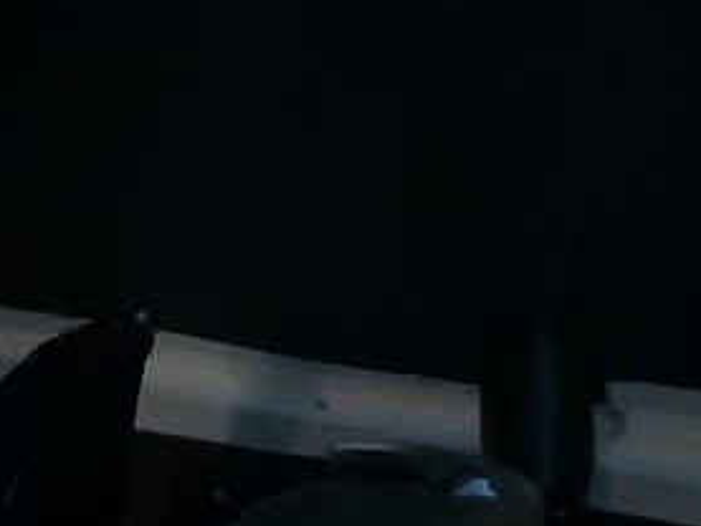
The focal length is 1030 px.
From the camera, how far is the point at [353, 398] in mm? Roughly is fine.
660 mm
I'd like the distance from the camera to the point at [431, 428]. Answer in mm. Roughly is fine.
644 mm
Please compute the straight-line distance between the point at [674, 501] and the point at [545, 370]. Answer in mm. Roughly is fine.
102 mm
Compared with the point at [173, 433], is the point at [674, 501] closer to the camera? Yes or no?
Yes
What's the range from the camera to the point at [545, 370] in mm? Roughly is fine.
617 mm
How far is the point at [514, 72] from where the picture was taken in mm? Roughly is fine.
623 mm
